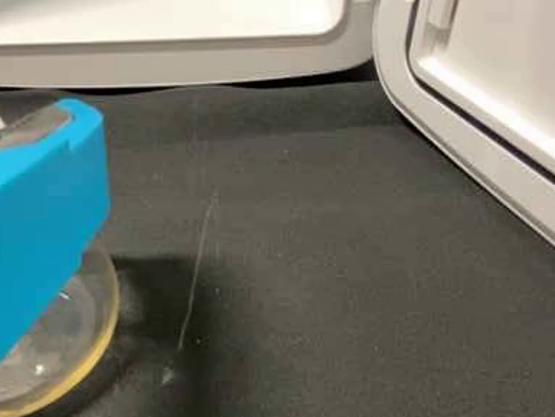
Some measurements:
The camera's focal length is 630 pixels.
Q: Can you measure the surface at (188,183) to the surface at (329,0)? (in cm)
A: Best guess: 12.3 cm.
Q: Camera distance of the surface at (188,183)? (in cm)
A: Depth: 27.0 cm.
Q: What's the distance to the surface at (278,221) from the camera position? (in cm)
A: About 25.3 cm from the camera.
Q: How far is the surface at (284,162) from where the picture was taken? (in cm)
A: That's 28.1 cm.
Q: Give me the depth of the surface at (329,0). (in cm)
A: It's 32.3 cm away.
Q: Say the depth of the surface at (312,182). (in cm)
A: It's roughly 27.2 cm from the lens.
